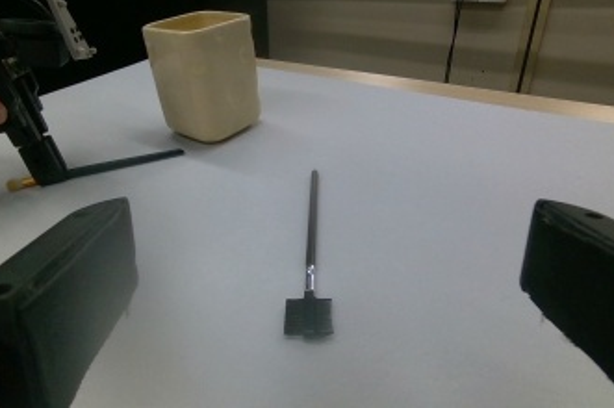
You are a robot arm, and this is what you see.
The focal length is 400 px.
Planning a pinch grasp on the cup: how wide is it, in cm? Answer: 9.8 centimetres
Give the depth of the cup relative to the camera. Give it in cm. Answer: 34.4 centimetres
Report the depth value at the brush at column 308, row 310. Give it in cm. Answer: 21.7 centimetres
